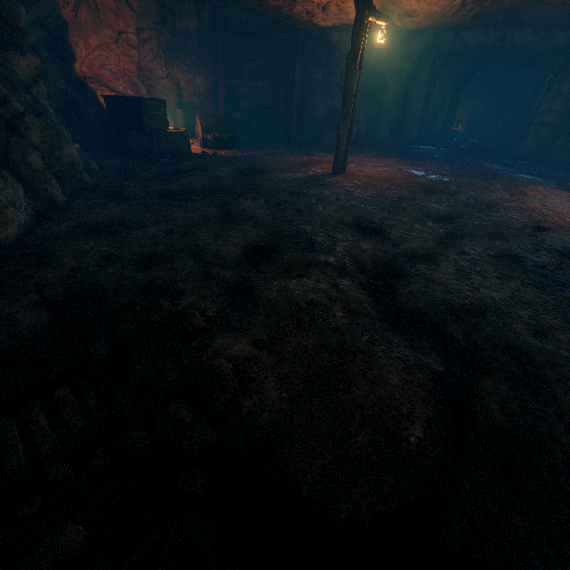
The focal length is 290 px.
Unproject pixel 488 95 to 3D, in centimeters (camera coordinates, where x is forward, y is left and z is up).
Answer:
(2117, -1491, 1391)

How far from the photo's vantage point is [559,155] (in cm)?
1338

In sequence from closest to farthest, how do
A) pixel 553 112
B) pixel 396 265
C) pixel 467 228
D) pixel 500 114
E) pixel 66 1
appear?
1. pixel 396 265
2. pixel 467 228
3. pixel 66 1
4. pixel 553 112
5. pixel 500 114

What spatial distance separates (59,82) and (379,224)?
408 inches

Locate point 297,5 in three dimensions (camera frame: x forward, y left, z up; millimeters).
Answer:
(9025, -387, 8711)

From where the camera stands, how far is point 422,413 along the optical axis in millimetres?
2330

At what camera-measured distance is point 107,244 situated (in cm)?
450

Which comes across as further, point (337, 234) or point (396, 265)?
point (337, 234)

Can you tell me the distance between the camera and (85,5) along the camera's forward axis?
31.7 feet

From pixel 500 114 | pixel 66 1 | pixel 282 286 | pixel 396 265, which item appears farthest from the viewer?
pixel 500 114

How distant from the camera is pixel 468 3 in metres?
9.03

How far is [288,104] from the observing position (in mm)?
13667

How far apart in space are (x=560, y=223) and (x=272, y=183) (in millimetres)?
6877

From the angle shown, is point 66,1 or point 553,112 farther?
point 553,112

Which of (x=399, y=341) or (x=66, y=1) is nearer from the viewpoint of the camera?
(x=399, y=341)

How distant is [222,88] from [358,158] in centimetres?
726

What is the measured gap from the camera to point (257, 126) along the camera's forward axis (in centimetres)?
1540

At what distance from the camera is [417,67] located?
15420 millimetres

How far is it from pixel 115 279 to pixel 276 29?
1430cm

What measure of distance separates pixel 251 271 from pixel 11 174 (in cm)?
496

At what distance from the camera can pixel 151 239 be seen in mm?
4809

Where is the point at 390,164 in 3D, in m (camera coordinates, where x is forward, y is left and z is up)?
(11.49, -4.20, 4.81)

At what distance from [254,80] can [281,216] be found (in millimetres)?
12843
